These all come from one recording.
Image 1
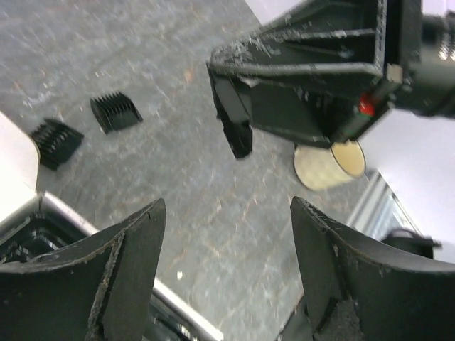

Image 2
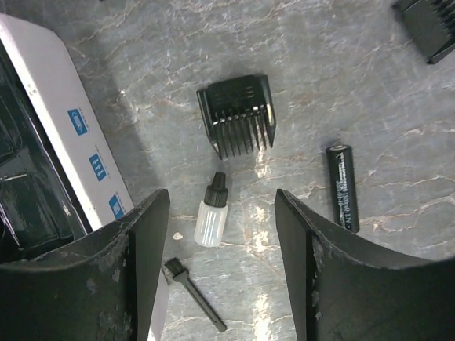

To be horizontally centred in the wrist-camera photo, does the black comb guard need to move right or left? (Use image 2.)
Left.
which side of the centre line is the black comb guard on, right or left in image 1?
Left.
